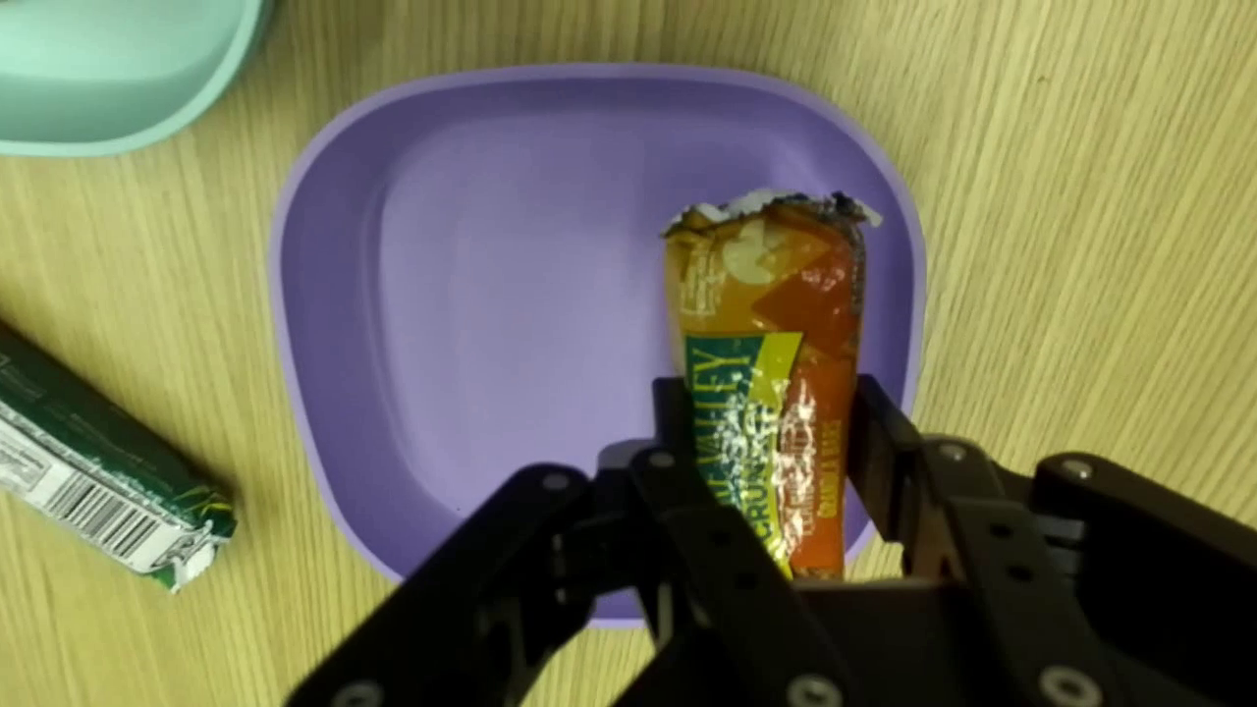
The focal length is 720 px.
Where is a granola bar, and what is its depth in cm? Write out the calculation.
Position in the image: (761, 280)
Edges: (682, 371), (853, 389)
Span in the image = √((853 - 682)² + (389 - 371)²) = 172 px
True span ≈ 3.8 cm
Distance = focal length · true span / span in the image = 720 · 3.8 / 172 = 15.9 cm
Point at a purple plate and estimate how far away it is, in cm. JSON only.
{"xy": [510, 284], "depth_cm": 23.7}
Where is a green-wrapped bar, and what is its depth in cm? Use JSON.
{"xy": [103, 457], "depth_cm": 24.9}
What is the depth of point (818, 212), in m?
0.151
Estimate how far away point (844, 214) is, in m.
0.153
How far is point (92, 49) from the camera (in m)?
0.203
